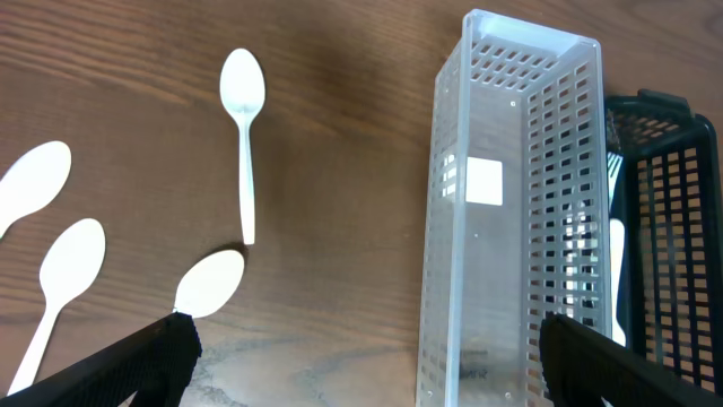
Q1. Are my fingertips within 20 in of the white plastic spoon @ (34, 180)? True or false?
A1. true

